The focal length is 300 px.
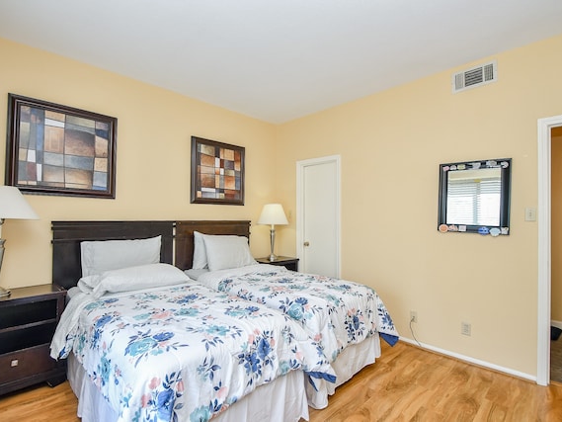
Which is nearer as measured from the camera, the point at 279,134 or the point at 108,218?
the point at 108,218

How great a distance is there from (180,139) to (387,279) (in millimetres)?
2756

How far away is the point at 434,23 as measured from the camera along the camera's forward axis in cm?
217

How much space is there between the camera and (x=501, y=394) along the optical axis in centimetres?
217

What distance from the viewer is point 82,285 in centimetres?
244

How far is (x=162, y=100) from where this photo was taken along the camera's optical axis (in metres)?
3.32

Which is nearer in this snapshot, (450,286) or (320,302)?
(320,302)

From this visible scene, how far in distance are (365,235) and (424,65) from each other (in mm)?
1777

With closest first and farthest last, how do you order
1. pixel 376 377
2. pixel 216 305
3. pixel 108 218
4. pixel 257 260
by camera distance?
pixel 216 305 < pixel 376 377 < pixel 108 218 < pixel 257 260

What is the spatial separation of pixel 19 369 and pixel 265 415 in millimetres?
1760

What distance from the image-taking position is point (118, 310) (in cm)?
191

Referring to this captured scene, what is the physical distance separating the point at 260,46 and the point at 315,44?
45cm

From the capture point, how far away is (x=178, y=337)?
4.95ft

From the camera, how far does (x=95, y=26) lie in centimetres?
225

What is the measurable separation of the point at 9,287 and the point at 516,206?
410 cm

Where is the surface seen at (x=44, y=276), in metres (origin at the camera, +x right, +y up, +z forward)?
(-1.97, -0.54, 2.57)

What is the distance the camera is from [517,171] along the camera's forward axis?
96.6 inches

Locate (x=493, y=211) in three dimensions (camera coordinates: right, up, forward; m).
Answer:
(1.80, -0.01, 2.56)

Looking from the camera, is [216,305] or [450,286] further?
[450,286]

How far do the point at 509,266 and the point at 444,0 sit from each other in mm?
2059

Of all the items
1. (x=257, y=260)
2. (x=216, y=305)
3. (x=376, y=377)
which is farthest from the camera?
(x=257, y=260)

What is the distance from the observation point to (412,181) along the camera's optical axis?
3.07 metres

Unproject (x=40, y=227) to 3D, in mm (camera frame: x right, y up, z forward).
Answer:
(-2001, -140, 2565)
